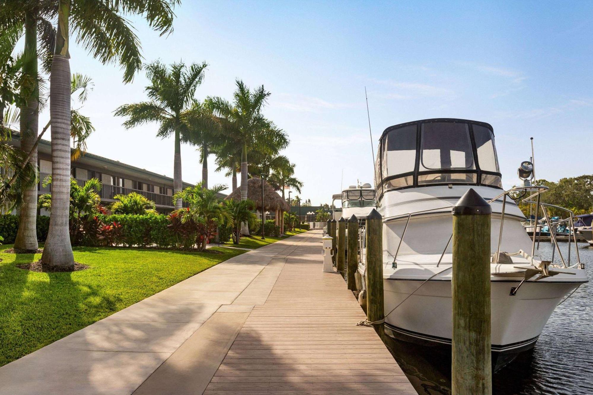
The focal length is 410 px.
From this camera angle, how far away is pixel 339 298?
9.03 m

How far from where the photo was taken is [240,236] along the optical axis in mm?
33719

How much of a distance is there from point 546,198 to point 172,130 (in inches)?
2377

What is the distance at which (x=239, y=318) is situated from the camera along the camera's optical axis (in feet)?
22.9

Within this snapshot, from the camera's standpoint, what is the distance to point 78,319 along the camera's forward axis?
21.6ft

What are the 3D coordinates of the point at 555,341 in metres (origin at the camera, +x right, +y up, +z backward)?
(5.05, -2.81, -7.95)

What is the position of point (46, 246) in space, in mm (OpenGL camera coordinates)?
(-6832, -1348, -11148)

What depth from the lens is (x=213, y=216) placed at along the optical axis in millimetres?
18547

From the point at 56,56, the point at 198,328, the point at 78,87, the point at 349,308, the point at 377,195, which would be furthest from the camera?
the point at 78,87

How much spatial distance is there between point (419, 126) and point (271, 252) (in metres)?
13.4

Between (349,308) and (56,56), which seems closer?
(349,308)

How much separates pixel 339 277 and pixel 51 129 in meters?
9.18

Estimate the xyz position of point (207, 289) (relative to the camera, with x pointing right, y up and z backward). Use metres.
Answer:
(-2.15, -2.22, -9.81)

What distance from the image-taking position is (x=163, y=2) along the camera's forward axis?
42.5ft

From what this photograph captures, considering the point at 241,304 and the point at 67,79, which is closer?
the point at 241,304

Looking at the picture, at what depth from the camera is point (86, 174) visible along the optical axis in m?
30.2

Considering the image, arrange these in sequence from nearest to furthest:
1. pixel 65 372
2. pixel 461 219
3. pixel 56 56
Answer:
pixel 461 219 → pixel 65 372 → pixel 56 56

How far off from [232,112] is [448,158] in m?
24.7

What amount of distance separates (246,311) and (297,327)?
140cm

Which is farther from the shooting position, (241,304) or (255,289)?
(255,289)

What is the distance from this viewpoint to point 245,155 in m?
32.1

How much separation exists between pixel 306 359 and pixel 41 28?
17.0 meters

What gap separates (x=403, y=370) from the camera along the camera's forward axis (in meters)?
6.53
